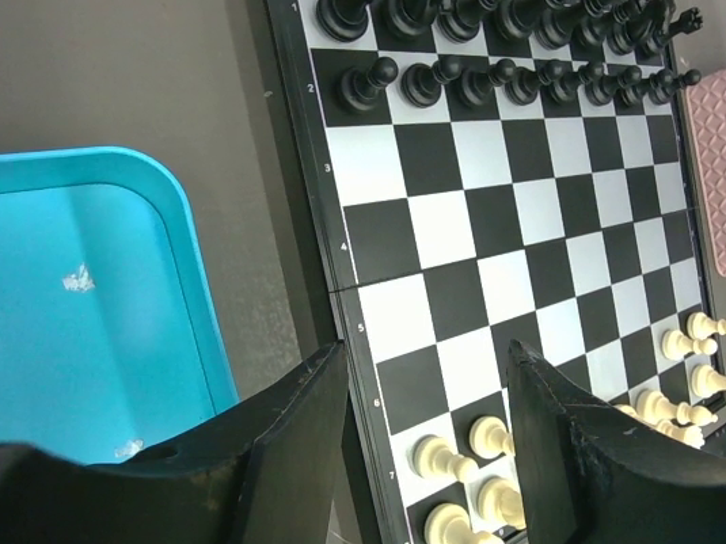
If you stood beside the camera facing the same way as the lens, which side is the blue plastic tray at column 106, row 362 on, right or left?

left

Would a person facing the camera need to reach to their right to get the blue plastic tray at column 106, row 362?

yes

